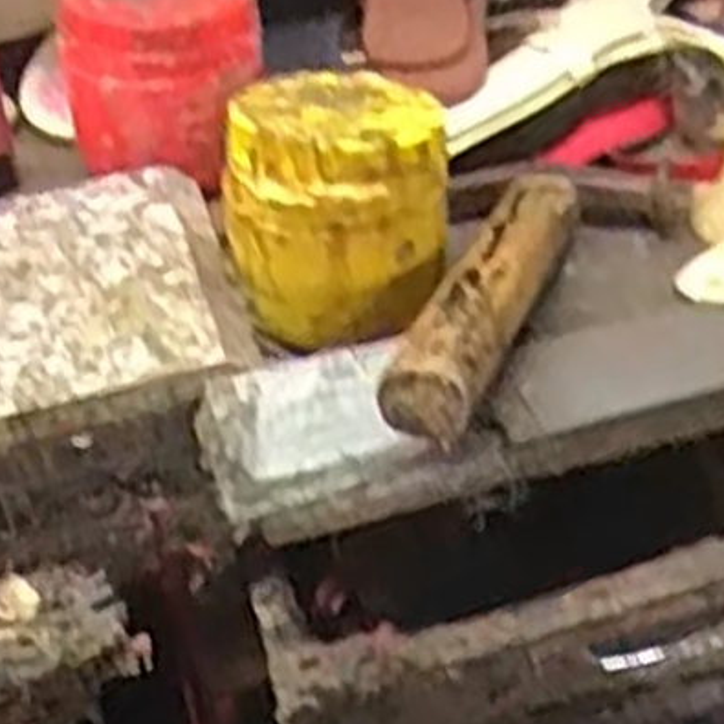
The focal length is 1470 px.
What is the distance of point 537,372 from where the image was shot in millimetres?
623

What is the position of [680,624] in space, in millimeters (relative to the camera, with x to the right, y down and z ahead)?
(135, 111, 623)

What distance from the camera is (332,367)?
2.006ft

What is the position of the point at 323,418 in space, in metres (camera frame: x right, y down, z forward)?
(-0.016, 0.023, 0.604)

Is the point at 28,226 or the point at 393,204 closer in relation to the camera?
the point at 393,204

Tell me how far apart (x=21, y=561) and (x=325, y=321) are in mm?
166

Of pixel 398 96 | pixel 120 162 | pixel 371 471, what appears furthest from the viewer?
pixel 120 162

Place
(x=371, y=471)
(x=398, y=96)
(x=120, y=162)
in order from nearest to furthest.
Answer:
1. (x=371, y=471)
2. (x=398, y=96)
3. (x=120, y=162)

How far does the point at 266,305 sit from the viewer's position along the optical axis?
64.6 cm

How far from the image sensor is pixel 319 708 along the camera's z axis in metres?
0.589

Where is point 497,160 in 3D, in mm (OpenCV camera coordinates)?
(68, -101, 744)

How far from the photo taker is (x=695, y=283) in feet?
2.168

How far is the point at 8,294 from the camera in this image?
0.650 meters

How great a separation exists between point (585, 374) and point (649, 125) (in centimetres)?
20.8

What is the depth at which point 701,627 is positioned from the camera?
2.057 ft

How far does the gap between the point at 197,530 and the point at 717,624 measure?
8.99 inches

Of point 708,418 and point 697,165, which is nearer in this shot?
point 708,418

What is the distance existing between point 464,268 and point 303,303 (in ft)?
0.238

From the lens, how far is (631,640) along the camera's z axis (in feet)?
2.030

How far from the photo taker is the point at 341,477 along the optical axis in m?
0.590

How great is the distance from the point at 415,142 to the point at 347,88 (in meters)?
0.064

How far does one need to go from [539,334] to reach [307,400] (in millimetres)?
117

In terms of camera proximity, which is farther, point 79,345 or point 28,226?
point 28,226
